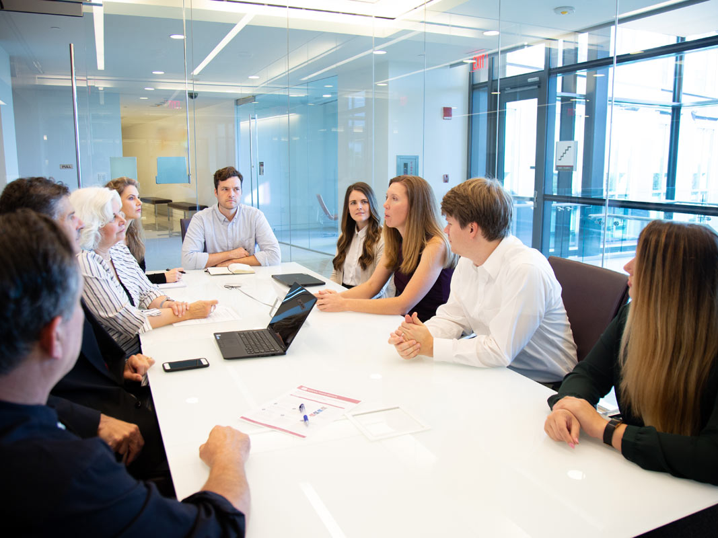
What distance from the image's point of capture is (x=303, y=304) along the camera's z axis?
7.38 feet

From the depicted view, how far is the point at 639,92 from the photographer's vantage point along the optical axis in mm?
4254

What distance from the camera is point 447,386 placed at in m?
1.79

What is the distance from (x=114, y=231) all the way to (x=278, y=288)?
1081 millimetres

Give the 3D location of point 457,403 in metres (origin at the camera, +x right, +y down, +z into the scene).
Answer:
(0.29, 0.40, 1.66)

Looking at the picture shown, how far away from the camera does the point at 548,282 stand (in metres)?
2.03

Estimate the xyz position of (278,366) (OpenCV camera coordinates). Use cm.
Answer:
(-29, 35, 200)

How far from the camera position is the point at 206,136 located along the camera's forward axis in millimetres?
6094

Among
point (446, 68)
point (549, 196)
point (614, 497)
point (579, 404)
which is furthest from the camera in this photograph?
point (446, 68)

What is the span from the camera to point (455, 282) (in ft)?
7.94

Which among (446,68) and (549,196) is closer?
(549,196)

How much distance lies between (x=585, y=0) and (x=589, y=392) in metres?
3.89

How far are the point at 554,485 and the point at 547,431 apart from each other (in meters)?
0.24

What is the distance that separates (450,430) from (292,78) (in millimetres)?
5775

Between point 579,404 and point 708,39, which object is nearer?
point 579,404

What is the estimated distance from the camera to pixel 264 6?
5.85 meters

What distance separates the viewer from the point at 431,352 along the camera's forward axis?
6.52 ft

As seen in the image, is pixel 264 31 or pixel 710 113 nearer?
pixel 710 113

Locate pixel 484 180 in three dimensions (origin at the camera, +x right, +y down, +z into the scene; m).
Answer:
(0.49, -0.35, 2.20)

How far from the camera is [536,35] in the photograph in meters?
5.17

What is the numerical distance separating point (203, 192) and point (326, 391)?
4.82m

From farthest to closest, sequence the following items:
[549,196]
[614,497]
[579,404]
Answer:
[549,196]
[579,404]
[614,497]

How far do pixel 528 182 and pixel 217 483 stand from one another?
4.95 metres
